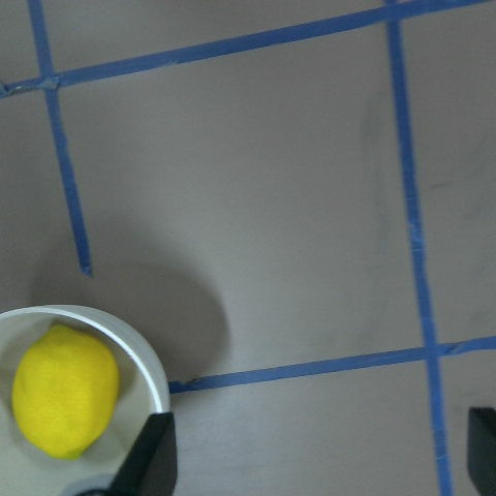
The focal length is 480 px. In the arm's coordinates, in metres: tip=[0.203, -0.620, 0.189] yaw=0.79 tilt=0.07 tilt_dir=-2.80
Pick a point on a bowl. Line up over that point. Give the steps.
Bowl: at (152, 364)
Spot straight below the gripper: (317, 304)
Offset right in the image ≈ -0.108 m
Offset up in the image ≈ -0.027 m
Image right, in the arm's axes = (cos(yaw), sin(yaw)) = (cos(0.79), sin(0.79)) = (0.704, 0.710)
Image up, in the arm's axes = (-sin(yaw), cos(yaw)) = (-0.710, 0.704)
Move = offset right × image right + offset up × image up = -0.108 × (0.704, 0.710) + (-0.027) × (-0.710, 0.704) = (-0.057, -0.096) m
Target = tip + move = (0.203, -0.620) + (-0.057, -0.096) = (0.146, -0.716) m
Distance to move = √((-0.057)² + (-0.096)²) = 0.112 m
Already lined up (within 0.02 m)? 0.112 ≥ 0.02, so no
